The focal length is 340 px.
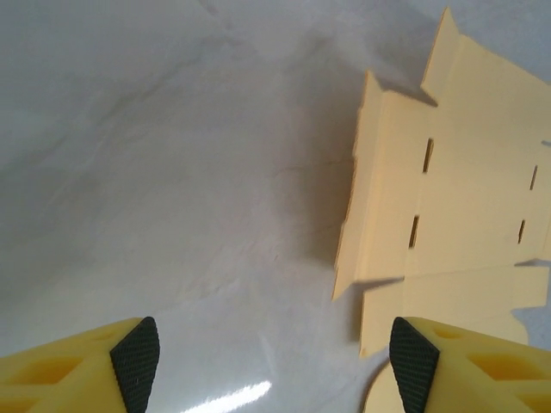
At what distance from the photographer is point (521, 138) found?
25.1cm

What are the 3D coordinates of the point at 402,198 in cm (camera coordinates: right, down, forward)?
(7.3, -0.5, 18.7)

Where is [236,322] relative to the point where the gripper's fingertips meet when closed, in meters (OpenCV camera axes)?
(-0.015, 0.014, 0.051)

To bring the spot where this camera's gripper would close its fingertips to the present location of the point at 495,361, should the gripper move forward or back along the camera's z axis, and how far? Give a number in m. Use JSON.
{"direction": "back", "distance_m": 0.023}

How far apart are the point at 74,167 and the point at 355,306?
5.82 inches

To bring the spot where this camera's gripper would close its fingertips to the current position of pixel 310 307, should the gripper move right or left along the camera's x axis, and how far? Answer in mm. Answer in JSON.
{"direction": "right", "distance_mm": 19}

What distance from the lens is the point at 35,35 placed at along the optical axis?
0.10m

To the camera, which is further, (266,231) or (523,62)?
(523,62)

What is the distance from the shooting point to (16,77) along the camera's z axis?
10.1cm

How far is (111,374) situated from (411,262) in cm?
17.9

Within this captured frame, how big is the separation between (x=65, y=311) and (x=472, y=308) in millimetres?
261

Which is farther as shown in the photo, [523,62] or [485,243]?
[523,62]

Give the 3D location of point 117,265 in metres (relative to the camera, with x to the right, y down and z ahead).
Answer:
(-0.054, 0.020, 0.118)

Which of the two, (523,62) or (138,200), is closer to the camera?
(138,200)

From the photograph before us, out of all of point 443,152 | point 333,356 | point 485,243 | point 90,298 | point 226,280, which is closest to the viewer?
point 90,298

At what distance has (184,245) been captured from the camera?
0.13 m

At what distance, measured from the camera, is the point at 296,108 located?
0.16 meters

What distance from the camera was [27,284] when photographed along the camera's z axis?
0.10 metres

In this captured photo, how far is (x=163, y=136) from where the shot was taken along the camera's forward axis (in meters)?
0.12

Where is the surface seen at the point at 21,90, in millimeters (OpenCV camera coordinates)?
(-76, -36, 102)

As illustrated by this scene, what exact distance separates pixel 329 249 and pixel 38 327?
0.12 metres

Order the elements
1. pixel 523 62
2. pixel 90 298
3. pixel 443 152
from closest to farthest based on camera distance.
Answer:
pixel 90 298, pixel 443 152, pixel 523 62

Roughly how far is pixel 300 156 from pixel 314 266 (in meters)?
0.05

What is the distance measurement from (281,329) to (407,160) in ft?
0.37

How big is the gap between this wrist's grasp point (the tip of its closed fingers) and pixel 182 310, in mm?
52

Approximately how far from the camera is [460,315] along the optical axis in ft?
0.79

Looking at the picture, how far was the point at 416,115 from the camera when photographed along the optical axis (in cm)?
18.1
